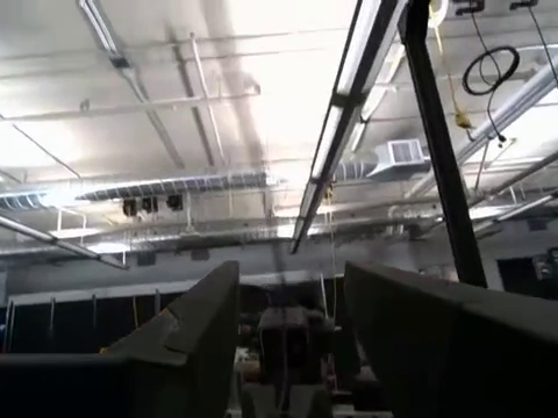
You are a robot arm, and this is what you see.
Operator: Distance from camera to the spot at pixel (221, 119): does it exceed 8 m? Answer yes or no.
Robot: No
